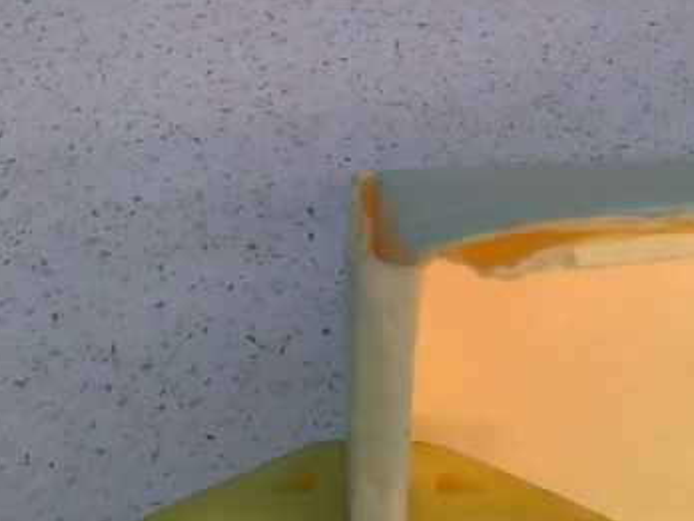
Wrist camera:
Along the camera's viewing axis, the point at (146, 258) is 28.9 centimeters out.
Comparing the point at (124, 202) with the point at (306, 480), the nearer to the camera is the point at (306, 480).
The real-world distance between the point at (561, 96) and the point at (146, 258) is approximately 18.7 centimeters.
The camera is separated from the point at (122, 240) by 29.4 centimeters.
The distance from the point at (124, 202) to the point at (306, 480) is 24.1 centimeters.
Looking at the point at (621, 132) and the point at (200, 420), the camera sits closer to the point at (200, 420).
Measured in 3D, the distance from the point at (122, 240) to the point at (621, 132) is 20.6 centimeters.
Looking through the camera, the point at (561, 96) is about 33.2 centimeters away.
